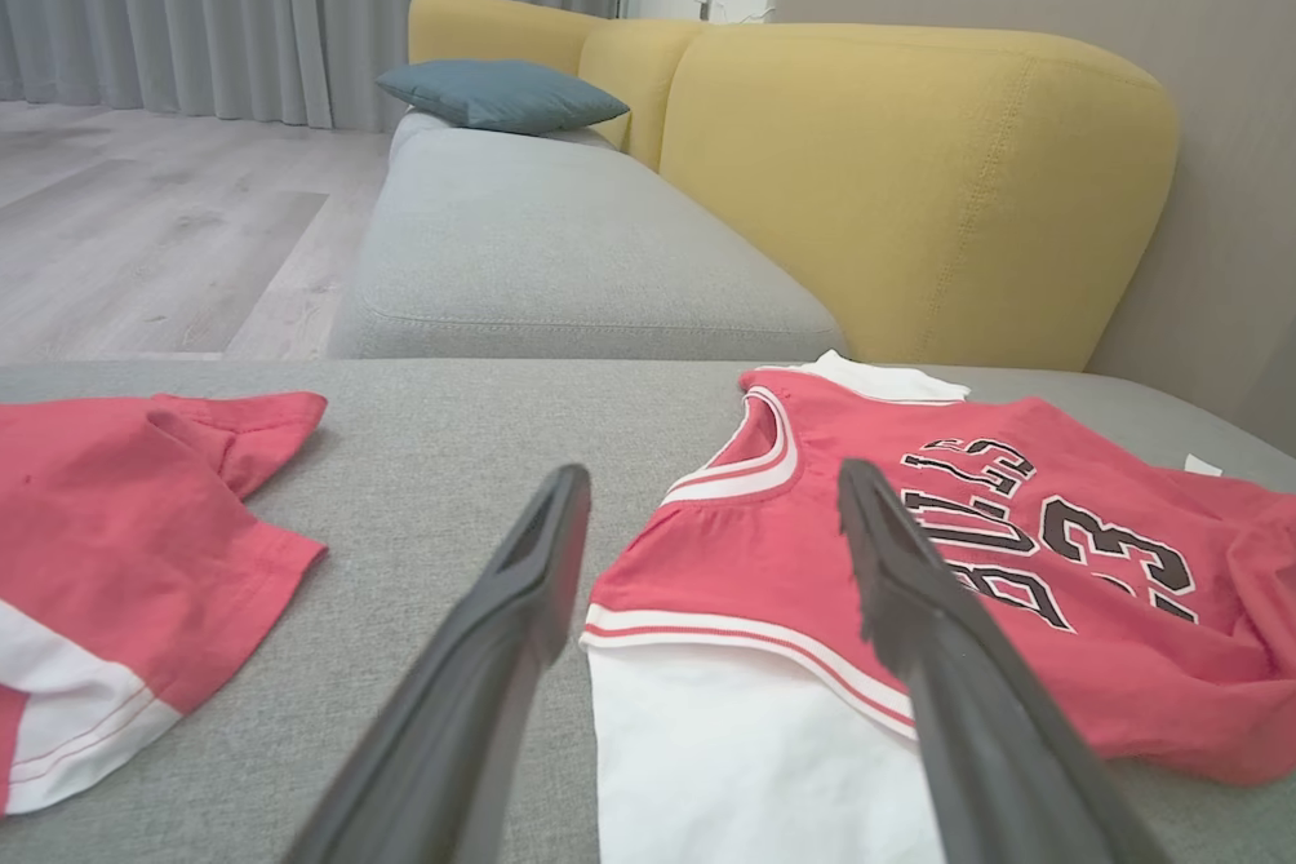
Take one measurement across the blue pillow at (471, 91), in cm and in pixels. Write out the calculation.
True span ≈ 65.5 cm
Edge pixels: (377, 81), (627, 108)
Span in pixels = sqrt((627 - 377)^2 + (108 - 81)^2) = 251 px
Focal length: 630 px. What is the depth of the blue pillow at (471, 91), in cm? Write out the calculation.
Depth = focal length * true span / span in pixels = 630 * 65.5 / 251 = 164.4 cm
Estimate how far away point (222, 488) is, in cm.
23.9
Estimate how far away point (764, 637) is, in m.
0.23
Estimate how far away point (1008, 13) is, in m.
0.98
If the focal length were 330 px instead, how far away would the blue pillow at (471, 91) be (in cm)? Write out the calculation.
Depth = focal length * true span / span in pixels = 330 * 65.5 / 251 = 86.1 cm
